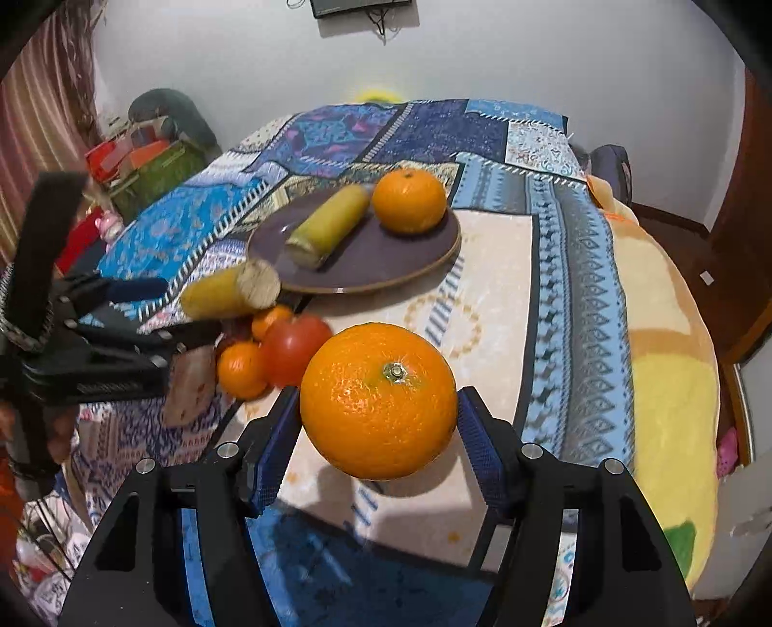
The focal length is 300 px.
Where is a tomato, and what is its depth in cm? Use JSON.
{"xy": [290, 342], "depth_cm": 15.8}
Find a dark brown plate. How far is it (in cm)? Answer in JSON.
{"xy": [371, 260], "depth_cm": 24.5}
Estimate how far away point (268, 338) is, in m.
0.165
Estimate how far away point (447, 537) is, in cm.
11.8
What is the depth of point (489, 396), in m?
0.163
